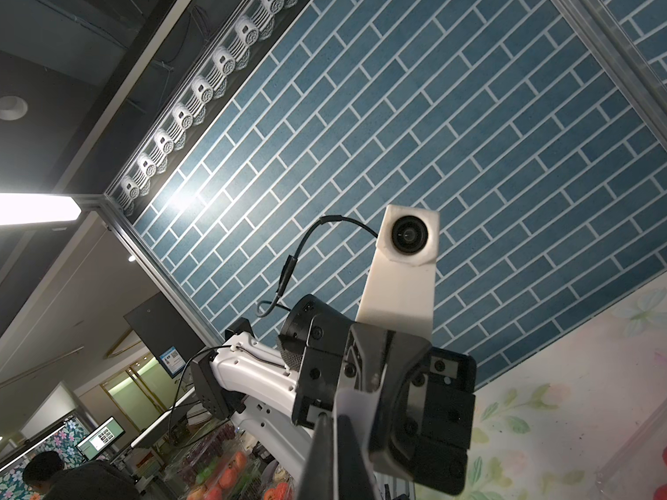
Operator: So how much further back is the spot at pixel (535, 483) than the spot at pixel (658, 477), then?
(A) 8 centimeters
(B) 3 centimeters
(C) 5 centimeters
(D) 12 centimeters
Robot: D
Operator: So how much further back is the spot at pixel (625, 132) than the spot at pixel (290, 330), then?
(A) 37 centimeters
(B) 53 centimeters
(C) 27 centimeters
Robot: C
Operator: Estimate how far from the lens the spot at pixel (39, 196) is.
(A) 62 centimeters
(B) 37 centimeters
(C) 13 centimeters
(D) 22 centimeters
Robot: A
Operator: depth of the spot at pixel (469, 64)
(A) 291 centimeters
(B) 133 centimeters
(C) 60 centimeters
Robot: C
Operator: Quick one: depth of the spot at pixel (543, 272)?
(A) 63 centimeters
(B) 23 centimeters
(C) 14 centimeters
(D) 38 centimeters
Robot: A
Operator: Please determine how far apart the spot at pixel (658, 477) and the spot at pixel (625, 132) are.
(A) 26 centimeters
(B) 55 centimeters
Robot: B
